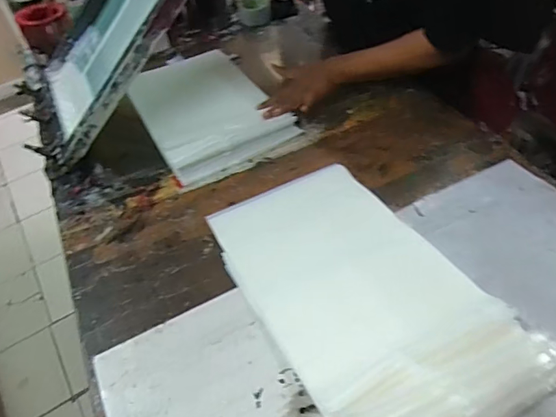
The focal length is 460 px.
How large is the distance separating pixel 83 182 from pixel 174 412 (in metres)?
0.49

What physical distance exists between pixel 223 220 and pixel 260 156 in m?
0.18

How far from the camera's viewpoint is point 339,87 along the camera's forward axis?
100.8cm

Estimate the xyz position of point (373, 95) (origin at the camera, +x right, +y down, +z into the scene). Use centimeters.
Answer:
(20.3, -24.0, 97.1)

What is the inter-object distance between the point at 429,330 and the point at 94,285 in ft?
1.54

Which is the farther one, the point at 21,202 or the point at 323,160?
the point at 21,202

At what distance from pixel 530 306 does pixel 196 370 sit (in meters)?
0.42

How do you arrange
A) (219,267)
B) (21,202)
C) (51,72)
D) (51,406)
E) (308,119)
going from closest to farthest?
(219,267), (308,119), (51,72), (51,406), (21,202)

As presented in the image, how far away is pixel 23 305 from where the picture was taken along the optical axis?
164.4 centimetres

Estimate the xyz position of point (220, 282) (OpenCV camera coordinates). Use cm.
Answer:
(-8.3, 10.6, 66.1)

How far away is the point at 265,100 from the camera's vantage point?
3.172 feet

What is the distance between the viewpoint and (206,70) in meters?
1.10

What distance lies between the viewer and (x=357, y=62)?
0.95 metres

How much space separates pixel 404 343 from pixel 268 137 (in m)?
0.49

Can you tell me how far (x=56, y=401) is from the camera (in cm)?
141.9

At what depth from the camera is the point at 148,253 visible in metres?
0.71

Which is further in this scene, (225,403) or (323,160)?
(323,160)

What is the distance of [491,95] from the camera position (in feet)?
4.17

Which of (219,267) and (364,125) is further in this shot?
(364,125)

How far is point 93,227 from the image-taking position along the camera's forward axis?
76.1 cm

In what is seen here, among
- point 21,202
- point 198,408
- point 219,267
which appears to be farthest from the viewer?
point 21,202

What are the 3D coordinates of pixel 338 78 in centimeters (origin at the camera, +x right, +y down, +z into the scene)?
(12.8, -27.7, 97.2)

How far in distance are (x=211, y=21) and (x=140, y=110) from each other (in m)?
0.44
